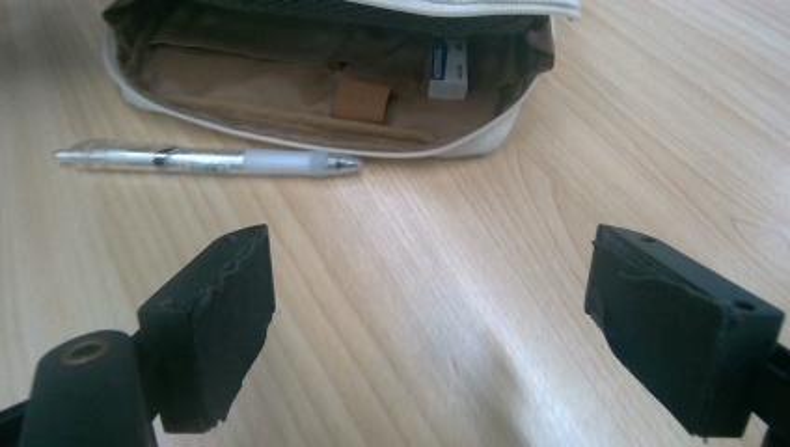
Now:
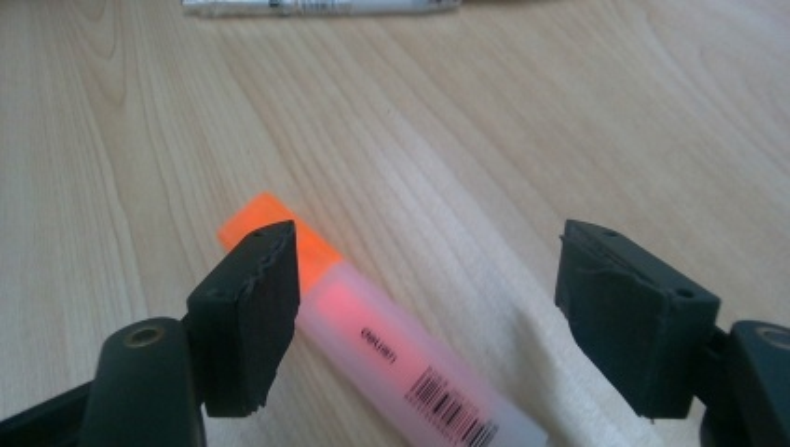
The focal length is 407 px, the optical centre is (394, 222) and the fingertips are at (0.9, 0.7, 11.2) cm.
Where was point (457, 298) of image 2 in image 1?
out of view
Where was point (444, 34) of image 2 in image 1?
[343, 202]
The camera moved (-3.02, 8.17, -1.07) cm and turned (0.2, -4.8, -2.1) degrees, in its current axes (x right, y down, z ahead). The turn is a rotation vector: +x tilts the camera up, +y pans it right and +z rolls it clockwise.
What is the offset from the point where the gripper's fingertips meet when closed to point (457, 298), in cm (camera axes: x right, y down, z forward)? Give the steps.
In image 1: out of view, so can't triangulate
Depth ≈ 13.2 cm
Right of the camera = (x - centre x) * depth / focal length = (457 - 394) * 13.2 / 407 = 2.0 cm
Down from the camera = (y - centre y) * depth / focal length = (298 - 222) * 13.2 / 407 = 2.5 cm
From the fingertips = (right, down, depth) - fingertips = (2.0, 2.5, 13.2) - (0.9, 0.7, 11.2) = (1.1, 1.8, 2.0) cm
Would the fingertips close on that exact spot? no
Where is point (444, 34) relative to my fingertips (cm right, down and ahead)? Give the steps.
In image 1: (343, 202)
Lens distortion: small
Without the rotation = (343, 202) rotated by (-0.2, 4.8, 2.1) degrees = (378, 202)
Shift in y = 202 - 34 = 168 px
Pixels from centre = 202 - 222 = -20 px
Depth = (focal length * move down - pixels from centre * move ahead) / shift = (407 * 8.17 - (-20) * (-1.07)) / 168 = (3325.19 - 21.4) / 168 = 3303.79 / 168 = 19.7 cm
Right of the camera = (x - centre x) * depth / focal length = (444 - 394) * 19.7 / 407 = 2.4 cm
Down from the camera = (y - centre y) * depth / focal length = (34 - 222) * 19.7 / 407 = -9.1 cm
From the fingertips = (right, down, depth) - fingertips = (2.4, -9.1, 19.7) - (0.9, 0.7, 11.2) = (1.5, -9.8, 8.5) cm
Would the fingertips close on that exact spot? no
